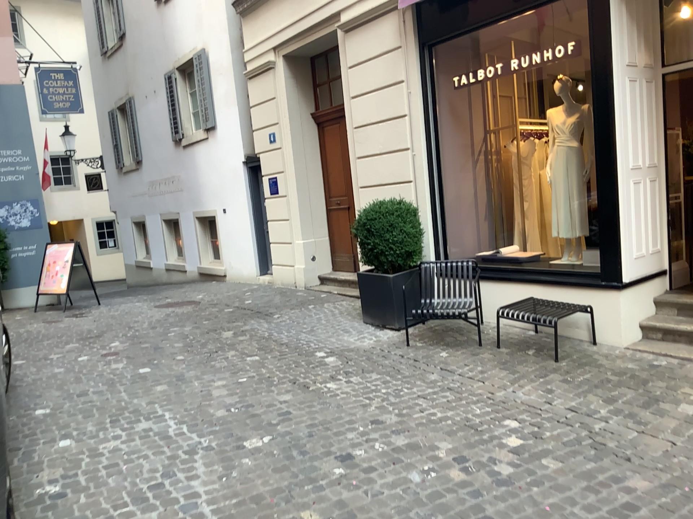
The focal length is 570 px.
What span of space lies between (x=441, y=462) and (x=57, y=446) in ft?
7.54

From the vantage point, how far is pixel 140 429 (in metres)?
3.71

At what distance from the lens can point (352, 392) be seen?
435 centimetres

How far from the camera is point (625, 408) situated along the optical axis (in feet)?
12.6

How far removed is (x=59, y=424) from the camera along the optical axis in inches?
151

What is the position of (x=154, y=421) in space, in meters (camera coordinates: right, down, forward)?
(-1.25, 1.09, 3.85)

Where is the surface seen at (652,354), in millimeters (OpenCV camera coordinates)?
(2545, 771, 4688)

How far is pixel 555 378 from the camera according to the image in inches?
175

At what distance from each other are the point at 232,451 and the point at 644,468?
228 centimetres

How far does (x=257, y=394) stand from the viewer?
4352 millimetres

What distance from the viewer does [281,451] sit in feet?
11.0

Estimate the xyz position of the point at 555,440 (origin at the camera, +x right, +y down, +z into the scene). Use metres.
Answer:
(1.28, 1.08, 3.42)

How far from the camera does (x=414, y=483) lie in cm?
295

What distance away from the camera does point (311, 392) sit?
172 inches
